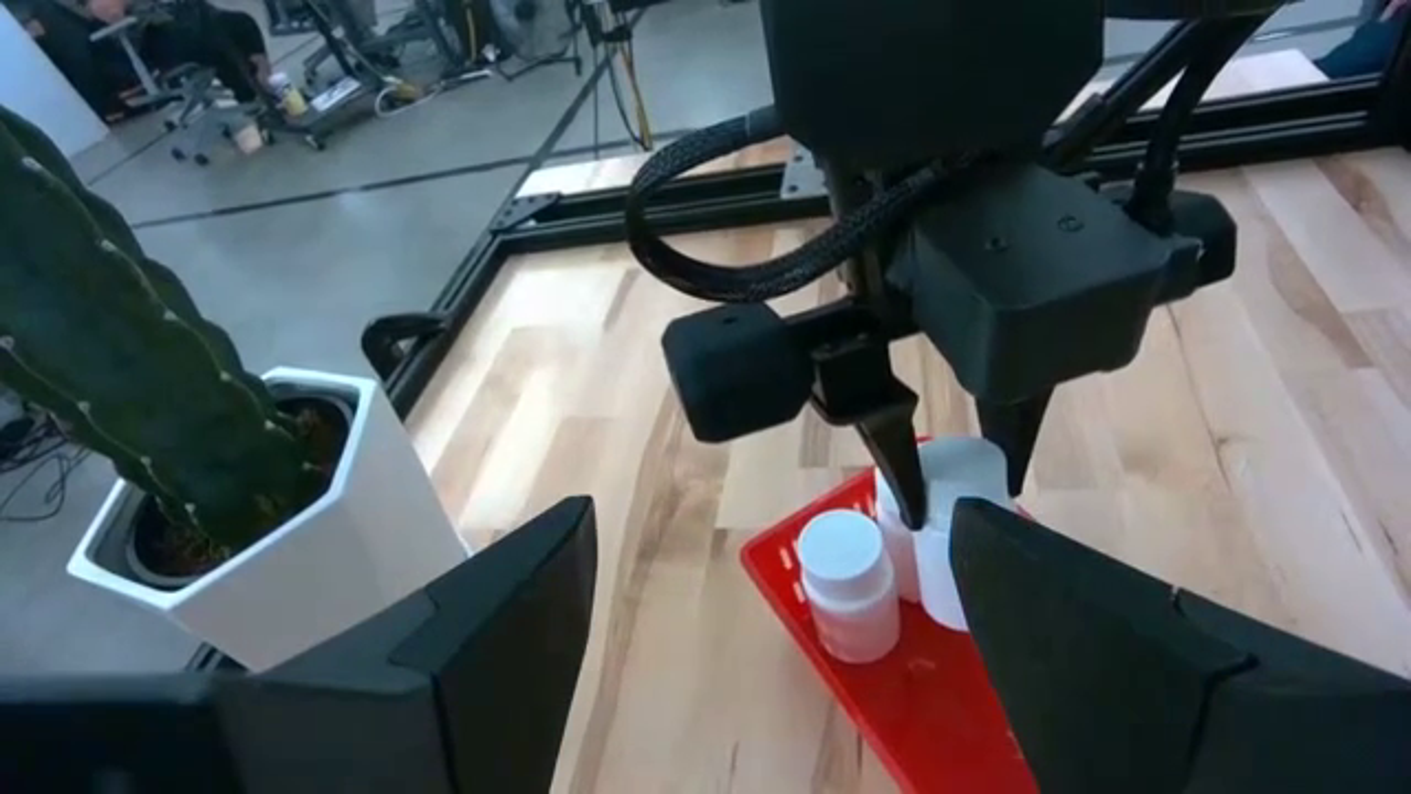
**distance from camera to the red basket?**
32.6 cm

**How much jaw opening does the bottle @ column 849, row 585 require?**
3.9 cm

**Depth of the bottle @ column 849, row 585 from the viewer?**
30.1 cm

